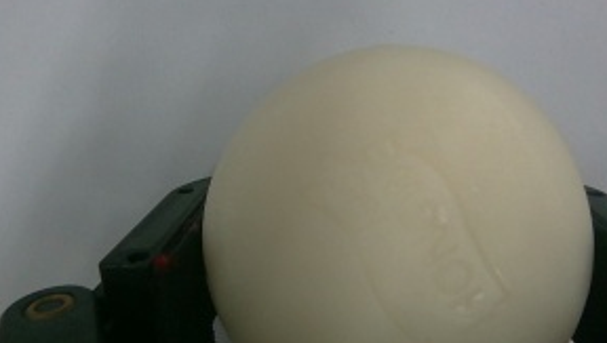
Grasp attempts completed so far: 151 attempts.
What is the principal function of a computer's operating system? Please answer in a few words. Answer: Managing hardware and software resources
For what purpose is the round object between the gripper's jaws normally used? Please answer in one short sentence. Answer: It is normally used for washing the hands or body.
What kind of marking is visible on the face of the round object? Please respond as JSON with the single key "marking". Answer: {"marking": "embossed lettering"}
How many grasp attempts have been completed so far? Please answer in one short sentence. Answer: A total of 151 grasp attempts have been completed so far.
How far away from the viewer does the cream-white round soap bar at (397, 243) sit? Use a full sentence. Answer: The camera depth at the cream-white round soap bar at (397, 243) is 2.4 inches.
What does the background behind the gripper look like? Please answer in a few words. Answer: A plain, pale grey surface
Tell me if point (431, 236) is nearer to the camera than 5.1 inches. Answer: Yes.
